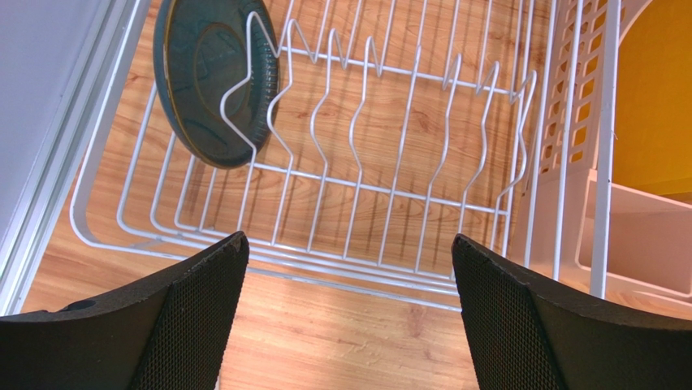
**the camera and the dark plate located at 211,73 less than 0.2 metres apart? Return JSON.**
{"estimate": false}

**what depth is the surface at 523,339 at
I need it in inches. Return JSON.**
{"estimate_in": 3.4}

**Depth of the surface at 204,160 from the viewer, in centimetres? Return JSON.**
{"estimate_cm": 24.0}

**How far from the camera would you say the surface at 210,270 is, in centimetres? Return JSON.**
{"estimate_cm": 11.0}

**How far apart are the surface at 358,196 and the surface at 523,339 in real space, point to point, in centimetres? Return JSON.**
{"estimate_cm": 23.8}

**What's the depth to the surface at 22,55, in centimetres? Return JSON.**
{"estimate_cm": 31.7}

